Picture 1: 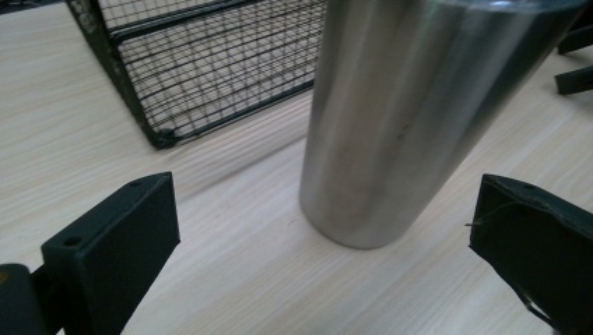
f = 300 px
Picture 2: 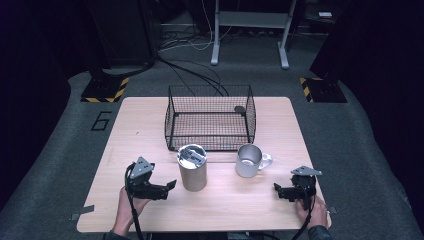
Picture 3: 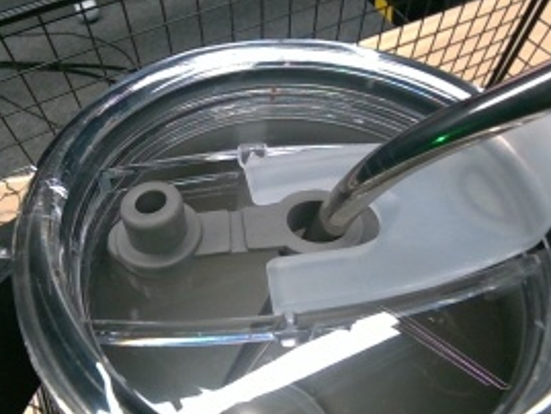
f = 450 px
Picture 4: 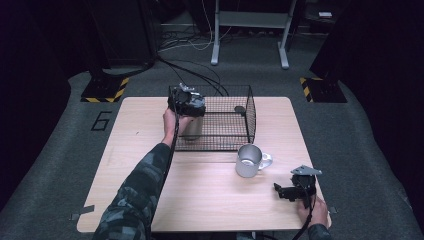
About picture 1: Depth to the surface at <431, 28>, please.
about 9.0 centimeters
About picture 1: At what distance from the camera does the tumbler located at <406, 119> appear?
about 11.6 centimeters
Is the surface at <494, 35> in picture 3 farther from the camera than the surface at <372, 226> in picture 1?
yes
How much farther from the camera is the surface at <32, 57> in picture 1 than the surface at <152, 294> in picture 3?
22.8 centimeters
